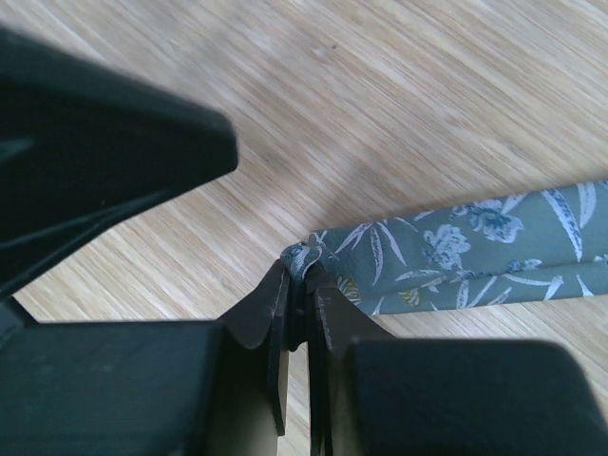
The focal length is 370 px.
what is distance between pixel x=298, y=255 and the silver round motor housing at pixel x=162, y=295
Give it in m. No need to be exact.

Not in view.

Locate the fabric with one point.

x=446, y=253

